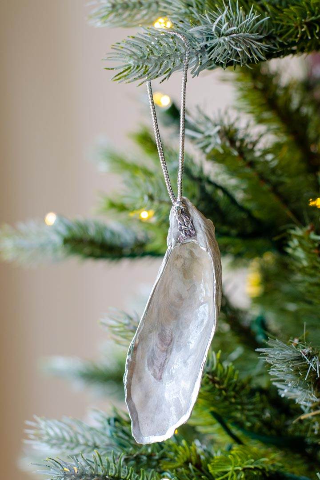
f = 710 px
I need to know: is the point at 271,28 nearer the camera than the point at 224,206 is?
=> Yes.
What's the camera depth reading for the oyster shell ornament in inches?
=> 11.5 inches.
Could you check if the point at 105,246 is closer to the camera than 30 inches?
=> Yes.
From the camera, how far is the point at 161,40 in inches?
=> 11.0 inches.
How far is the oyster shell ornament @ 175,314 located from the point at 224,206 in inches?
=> 4.1 inches.
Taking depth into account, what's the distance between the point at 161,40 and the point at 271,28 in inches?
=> 2.1 inches.
